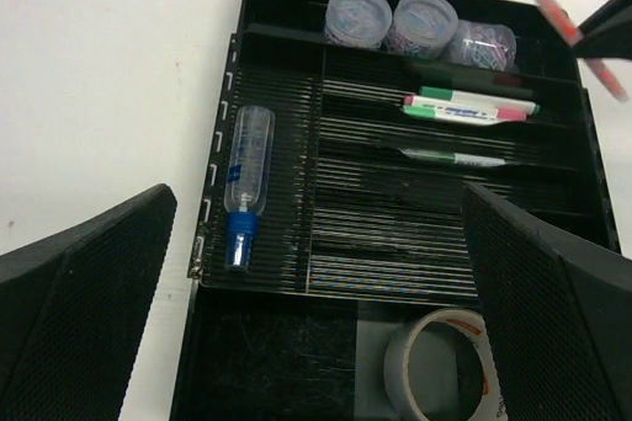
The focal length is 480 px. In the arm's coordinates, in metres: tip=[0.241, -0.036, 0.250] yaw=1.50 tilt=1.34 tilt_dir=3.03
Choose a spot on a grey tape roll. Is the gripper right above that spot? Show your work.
Grey tape roll: at (447, 377)
Spot straight below the gripper: (269, 323)
Offset right in the picture ≈ 0.137 m
Offset up in the picture ≈ -0.035 m
Picture right, in the arm's axes = (cos(yaw), sin(yaw)) = (cos(1.50), sin(1.50)) = (0.071, 0.997)
Picture up, in the arm's axes = (-sin(yaw), cos(yaw)) = (-0.997, 0.071)
Move = offset right * picture right + offset up * picture up = 0.137 * (0.071, 0.997) + (-0.035) * (-0.997, 0.071) = (0.045, 0.134) m
Goal = tip + move = (0.241, -0.036) + (0.045, 0.134) = (0.286, 0.098) m
Distance to move = sqrt(0.045^2 + 0.134^2) = 0.141 m
Lined up (within 0.02 m)? 0.141 >= 0.02, so no
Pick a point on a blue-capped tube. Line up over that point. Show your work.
Blue-capped tube: at (244, 180)
Spot straight below the gripper: (269, 323)
Offset right in the picture ≈ -0.027 m
Offset up in the picture ≈ 0.100 m
Picture right, in the arm's axes = (cos(yaw), sin(yaw)) = (cos(1.50), sin(1.50)) = (0.071, 0.997)
Picture up, in the arm's axes = (-sin(yaw), cos(yaw)) = (-0.997, 0.071)
Move = offset right * picture right + offset up * picture up = -0.027 * (0.071, 0.997) + 0.100 * (-0.997, 0.071) = (-0.102, -0.020) m
Goal = tip + move = (0.241, -0.036) + (-0.102, -0.020) = (0.139, -0.056) m
Distance to move = sqrt((-0.102)^2 + (-0.020)^2) = 0.104 m
Already lined up (within 0.02 m)? 0.104 >= 0.02, so no
